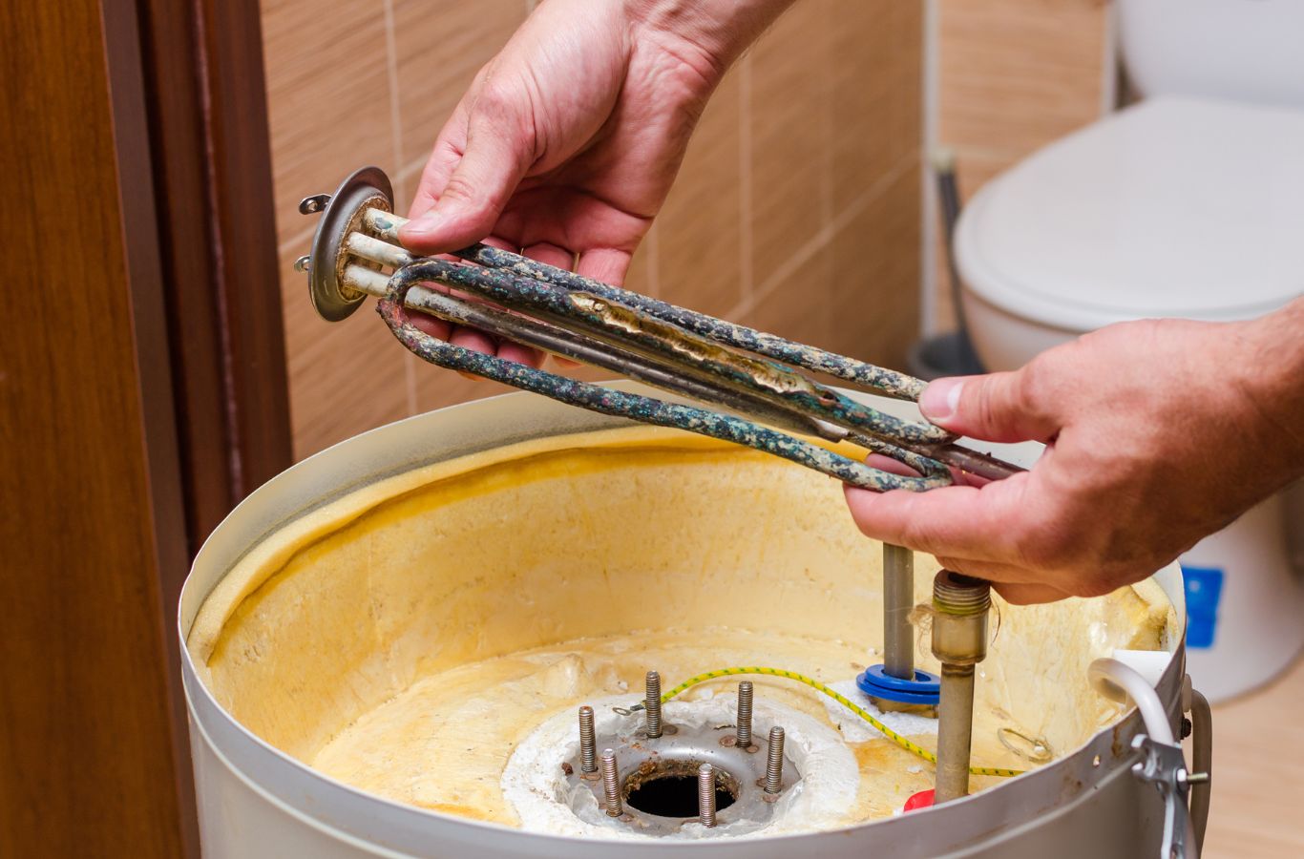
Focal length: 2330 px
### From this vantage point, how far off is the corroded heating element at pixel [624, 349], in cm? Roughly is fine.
92 centimeters

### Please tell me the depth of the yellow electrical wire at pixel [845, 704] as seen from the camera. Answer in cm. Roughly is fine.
105 centimeters

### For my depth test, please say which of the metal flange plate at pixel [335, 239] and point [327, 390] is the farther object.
point [327, 390]

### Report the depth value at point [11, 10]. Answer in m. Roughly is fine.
1.10 meters

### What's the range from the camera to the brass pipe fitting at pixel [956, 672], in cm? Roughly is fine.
91 centimeters

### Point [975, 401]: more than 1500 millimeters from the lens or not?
no

